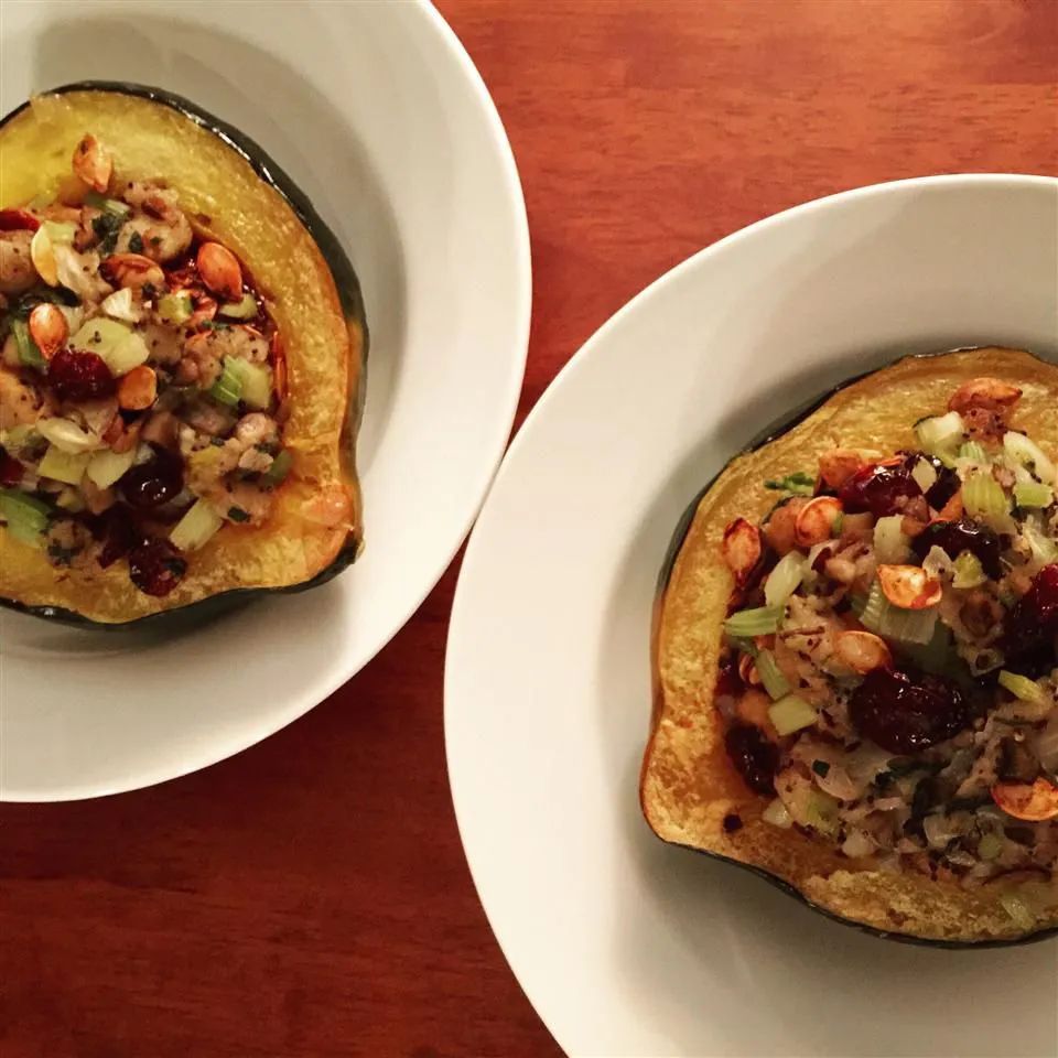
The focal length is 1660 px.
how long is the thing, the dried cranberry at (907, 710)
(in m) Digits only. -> 0.020
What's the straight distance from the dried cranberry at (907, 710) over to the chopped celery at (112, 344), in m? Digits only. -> 0.147
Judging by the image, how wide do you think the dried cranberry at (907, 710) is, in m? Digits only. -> 0.013
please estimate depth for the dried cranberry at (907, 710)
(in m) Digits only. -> 0.269
